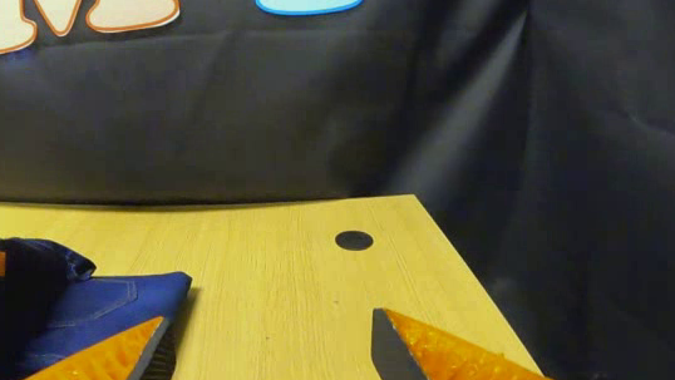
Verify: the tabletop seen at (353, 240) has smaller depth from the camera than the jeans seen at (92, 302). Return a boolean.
False
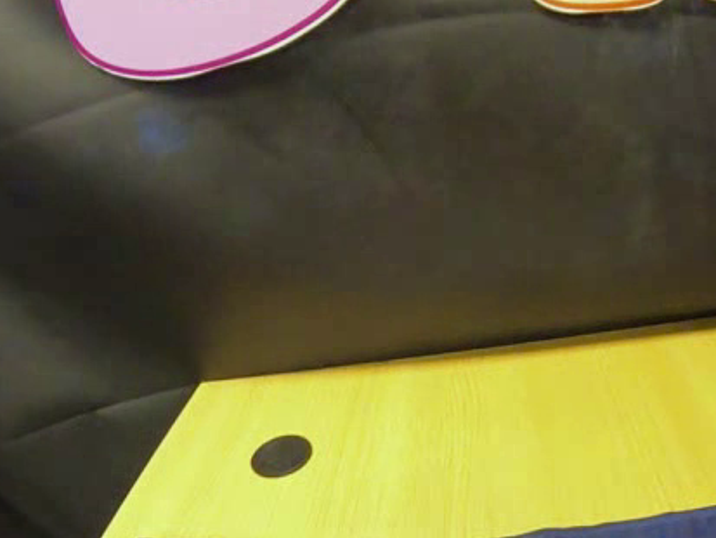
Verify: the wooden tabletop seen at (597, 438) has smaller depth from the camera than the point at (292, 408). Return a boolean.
True
